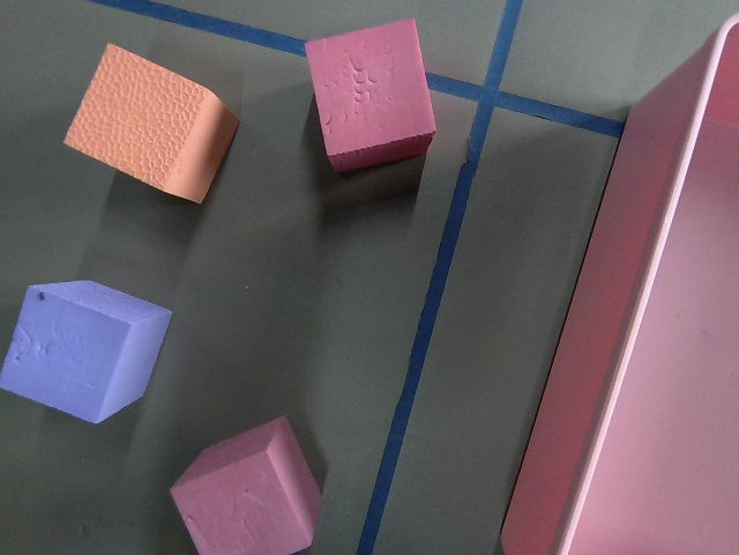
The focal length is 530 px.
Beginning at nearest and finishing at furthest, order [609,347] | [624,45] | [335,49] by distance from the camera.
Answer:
[609,347]
[335,49]
[624,45]

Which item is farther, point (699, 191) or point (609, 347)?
point (699, 191)

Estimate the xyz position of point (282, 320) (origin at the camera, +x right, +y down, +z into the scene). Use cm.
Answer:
(-5.7, 2.9, 34.4)

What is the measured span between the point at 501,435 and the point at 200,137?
258 mm

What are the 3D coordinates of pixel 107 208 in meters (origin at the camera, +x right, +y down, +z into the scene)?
(-0.169, -0.043, 0.344)

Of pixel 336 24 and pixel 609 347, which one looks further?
pixel 336 24

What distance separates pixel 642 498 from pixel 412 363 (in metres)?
0.171

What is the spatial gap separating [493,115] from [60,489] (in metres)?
0.372

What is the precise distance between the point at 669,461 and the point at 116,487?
0.359m

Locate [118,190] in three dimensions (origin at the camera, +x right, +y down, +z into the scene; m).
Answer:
(-0.162, -0.055, 0.343)

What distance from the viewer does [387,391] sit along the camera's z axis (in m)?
0.344

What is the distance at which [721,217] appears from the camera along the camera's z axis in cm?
33.5

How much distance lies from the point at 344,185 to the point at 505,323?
13.5 centimetres

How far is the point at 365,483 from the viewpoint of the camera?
1.137ft

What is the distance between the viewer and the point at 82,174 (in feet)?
1.125

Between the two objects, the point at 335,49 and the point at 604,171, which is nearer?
the point at 335,49

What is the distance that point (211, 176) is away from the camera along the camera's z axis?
338 millimetres

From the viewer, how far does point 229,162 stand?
0.341 m

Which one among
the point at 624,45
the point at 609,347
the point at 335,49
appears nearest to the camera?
the point at 609,347

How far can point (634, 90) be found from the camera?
33.4 centimetres

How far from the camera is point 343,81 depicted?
0.926ft

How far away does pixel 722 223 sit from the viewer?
335 millimetres

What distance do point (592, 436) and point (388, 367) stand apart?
13.4cm
